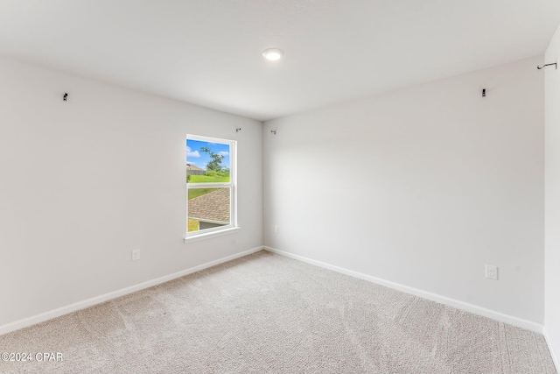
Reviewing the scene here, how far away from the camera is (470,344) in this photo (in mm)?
1929

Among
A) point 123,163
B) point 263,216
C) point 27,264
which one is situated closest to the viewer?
point 27,264

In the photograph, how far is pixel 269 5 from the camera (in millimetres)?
1471

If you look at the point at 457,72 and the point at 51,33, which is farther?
the point at 457,72

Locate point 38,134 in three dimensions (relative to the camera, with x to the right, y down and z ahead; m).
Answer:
(-2.14, -0.47, 2.23)

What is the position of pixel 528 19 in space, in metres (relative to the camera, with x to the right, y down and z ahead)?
(1.60, -1.08, 1.62)

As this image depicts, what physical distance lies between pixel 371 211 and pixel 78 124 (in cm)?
328

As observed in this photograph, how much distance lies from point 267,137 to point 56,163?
9.10 ft

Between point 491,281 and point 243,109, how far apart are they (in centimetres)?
342

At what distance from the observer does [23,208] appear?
216cm

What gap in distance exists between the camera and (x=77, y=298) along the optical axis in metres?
2.46

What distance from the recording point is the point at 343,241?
336 cm

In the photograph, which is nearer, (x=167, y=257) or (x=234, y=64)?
(x=234, y=64)

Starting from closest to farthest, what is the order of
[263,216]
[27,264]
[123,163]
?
1. [27,264]
2. [123,163]
3. [263,216]

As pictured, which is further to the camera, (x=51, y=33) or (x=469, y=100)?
(x=469, y=100)

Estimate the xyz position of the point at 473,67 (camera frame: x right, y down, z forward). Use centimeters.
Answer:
(176, -108, 228)

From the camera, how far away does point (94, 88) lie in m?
2.53

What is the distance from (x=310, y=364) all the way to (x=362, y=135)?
249cm

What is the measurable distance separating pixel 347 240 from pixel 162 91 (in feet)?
9.52

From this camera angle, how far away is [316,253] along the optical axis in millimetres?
3674

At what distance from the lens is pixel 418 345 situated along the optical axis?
1.92 metres

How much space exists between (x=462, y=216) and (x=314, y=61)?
203cm

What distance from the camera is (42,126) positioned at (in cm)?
225
